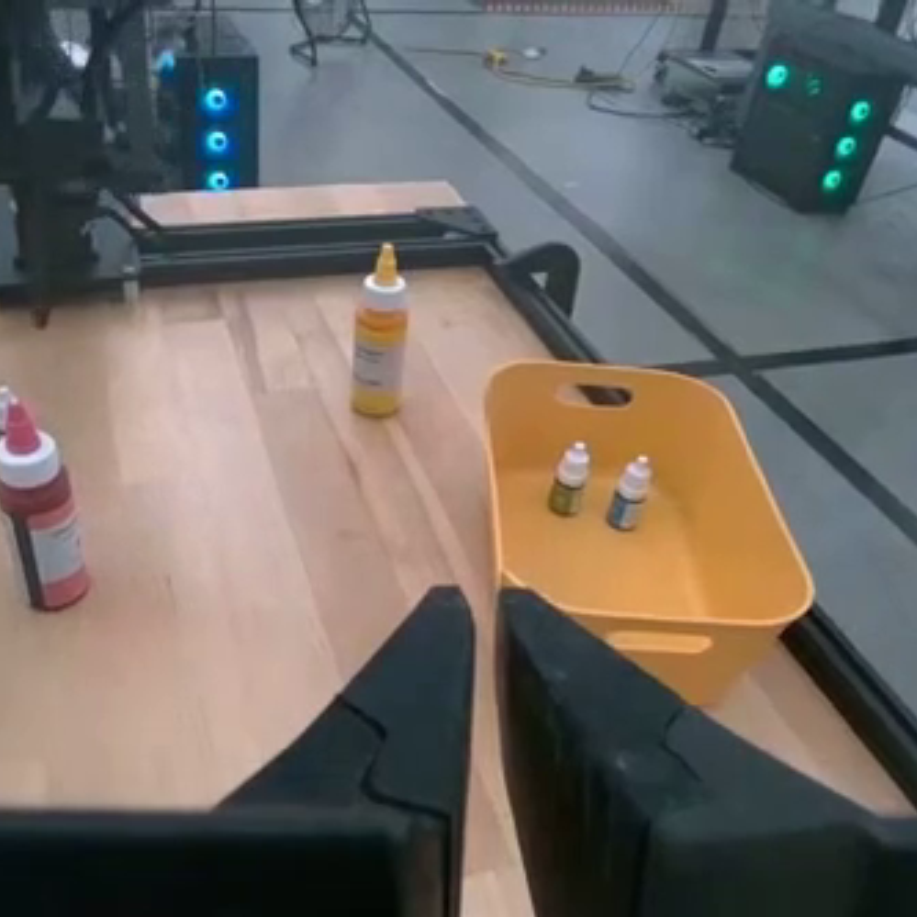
need width of the taller red bottle at <37, 497>
I'd estimate 33 millimeters.
Say the depth of the taller red bottle at <37, 497>.
It's 420 millimeters away.
